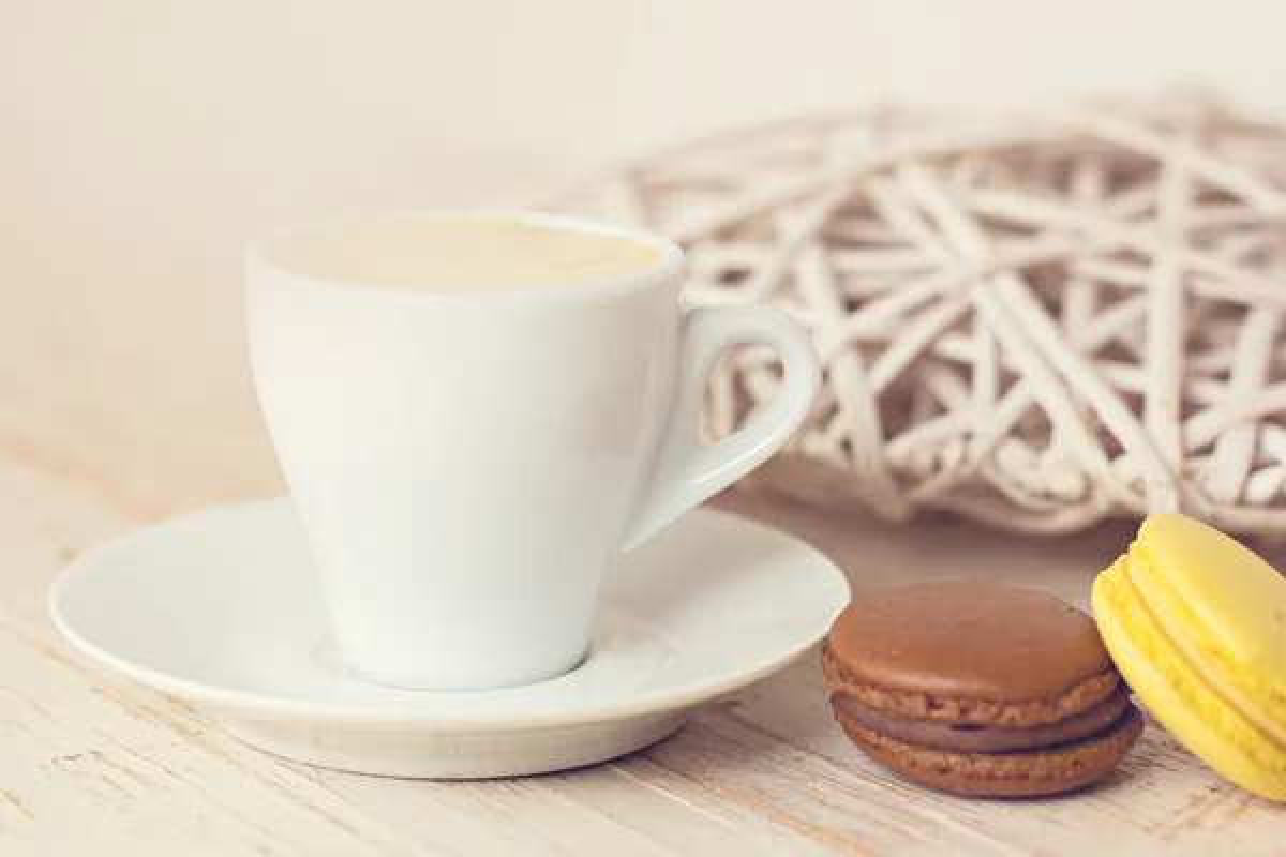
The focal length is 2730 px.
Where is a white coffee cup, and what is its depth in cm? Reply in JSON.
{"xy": [491, 444], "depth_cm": 40.8}
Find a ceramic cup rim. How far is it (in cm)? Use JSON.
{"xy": [466, 294], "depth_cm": 40.1}
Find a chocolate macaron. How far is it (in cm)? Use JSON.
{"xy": [980, 688], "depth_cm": 39.2}
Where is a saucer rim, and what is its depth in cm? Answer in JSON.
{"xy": [421, 723], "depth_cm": 39.1}
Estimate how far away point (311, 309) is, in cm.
40.8
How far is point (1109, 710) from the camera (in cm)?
40.6
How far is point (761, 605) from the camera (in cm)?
44.7
